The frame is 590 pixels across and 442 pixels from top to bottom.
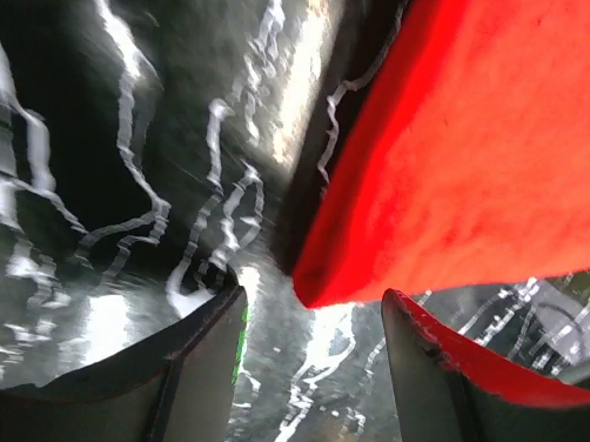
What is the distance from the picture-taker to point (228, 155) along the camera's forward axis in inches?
4.77

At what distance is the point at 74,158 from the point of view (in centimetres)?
10.2

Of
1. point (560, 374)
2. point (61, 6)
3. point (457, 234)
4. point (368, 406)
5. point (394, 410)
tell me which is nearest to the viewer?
point (61, 6)

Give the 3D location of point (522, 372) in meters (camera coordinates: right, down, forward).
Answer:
(0.041, 0.027, 0.079)

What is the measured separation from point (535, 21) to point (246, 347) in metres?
0.140

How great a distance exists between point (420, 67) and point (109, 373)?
0.316 ft

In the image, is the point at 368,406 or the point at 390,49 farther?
the point at 368,406

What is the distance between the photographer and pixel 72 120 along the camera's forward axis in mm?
98

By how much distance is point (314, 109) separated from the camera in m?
0.126

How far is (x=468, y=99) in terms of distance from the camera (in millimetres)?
126

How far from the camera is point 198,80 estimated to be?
106 mm

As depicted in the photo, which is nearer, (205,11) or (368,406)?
(205,11)

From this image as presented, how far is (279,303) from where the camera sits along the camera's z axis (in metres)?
0.166

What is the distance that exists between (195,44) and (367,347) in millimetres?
164

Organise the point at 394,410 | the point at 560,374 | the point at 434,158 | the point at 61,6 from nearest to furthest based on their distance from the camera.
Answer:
the point at 61,6 → the point at 434,158 → the point at 394,410 → the point at 560,374

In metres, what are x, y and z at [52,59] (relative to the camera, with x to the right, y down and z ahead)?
(-0.046, -0.031, 0.090)

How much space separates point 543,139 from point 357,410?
6.93 inches

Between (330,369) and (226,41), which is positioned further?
(330,369)

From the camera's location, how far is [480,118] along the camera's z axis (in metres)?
0.134

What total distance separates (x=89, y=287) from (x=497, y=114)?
0.127 metres

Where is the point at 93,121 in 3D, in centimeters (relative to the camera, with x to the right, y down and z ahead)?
(-4.3, -2.1, 10.0)

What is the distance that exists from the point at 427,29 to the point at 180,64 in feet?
0.192

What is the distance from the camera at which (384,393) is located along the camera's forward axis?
260mm
